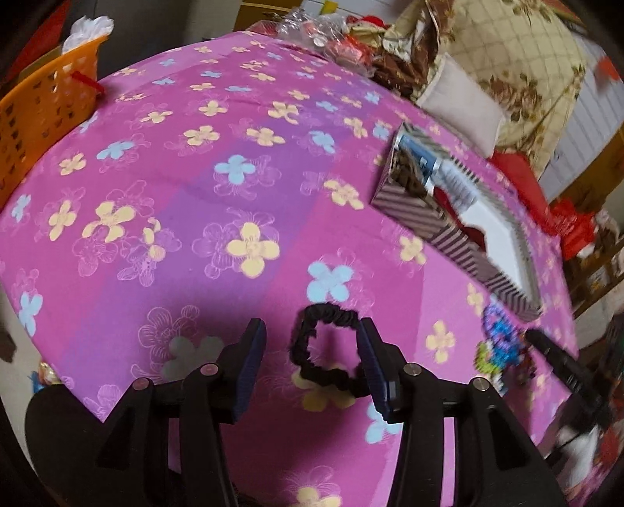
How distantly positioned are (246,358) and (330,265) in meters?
0.12

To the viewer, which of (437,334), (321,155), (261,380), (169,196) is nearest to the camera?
(261,380)

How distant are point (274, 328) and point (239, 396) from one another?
0.08 meters

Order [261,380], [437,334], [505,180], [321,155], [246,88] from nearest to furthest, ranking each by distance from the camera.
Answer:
[261,380]
[437,334]
[321,155]
[246,88]
[505,180]

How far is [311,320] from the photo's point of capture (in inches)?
5.67

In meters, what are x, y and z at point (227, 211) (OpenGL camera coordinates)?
(-0.067, 0.040, -0.179)

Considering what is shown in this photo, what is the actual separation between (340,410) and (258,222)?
0.15 metres

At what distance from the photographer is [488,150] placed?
28.43 inches

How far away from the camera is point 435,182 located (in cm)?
31.7

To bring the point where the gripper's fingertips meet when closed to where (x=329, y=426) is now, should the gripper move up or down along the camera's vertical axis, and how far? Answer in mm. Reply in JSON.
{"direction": "down", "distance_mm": 72}

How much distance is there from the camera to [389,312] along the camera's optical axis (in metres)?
0.19

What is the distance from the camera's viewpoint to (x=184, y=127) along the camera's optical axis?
21.2cm

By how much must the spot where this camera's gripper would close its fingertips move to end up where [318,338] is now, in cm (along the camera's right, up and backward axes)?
(0.4, -1.7, -2.6)

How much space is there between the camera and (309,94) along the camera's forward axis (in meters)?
0.35

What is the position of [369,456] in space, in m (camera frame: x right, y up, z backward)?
(0.040, -0.136, -0.124)

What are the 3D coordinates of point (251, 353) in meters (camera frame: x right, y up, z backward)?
(-0.025, -0.037, -0.091)

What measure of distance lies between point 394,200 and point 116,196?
0.853ft

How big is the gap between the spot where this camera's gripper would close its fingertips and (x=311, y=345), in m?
0.03

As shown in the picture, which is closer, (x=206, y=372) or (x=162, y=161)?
(x=206, y=372)

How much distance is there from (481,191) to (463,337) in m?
0.31

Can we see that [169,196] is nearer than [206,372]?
No

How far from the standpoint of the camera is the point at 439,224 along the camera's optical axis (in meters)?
0.22

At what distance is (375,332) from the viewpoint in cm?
10.4

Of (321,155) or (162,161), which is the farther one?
(321,155)

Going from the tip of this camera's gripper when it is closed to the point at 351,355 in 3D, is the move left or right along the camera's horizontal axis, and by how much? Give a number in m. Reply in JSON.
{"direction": "right", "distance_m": 0.028}

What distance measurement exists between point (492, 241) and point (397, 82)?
71.8cm

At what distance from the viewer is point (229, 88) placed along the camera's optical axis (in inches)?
11.20
